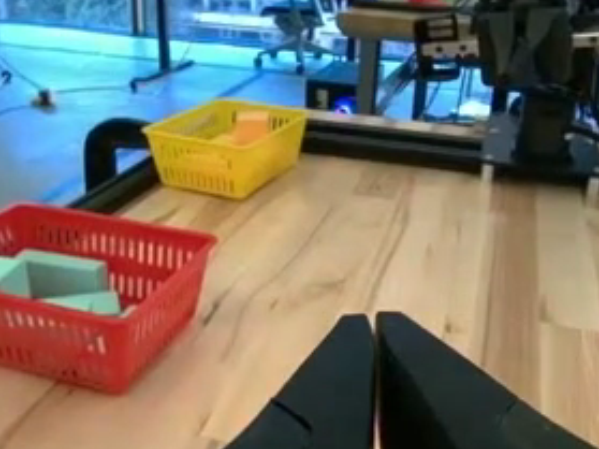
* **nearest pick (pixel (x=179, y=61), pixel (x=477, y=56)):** pixel (x=477, y=56)
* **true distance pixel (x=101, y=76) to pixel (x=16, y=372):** 475 cm
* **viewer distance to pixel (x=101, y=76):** 485 cm
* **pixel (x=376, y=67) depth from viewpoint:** 208 cm
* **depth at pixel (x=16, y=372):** 40 cm
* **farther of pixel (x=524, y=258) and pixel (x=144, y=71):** pixel (x=144, y=71)
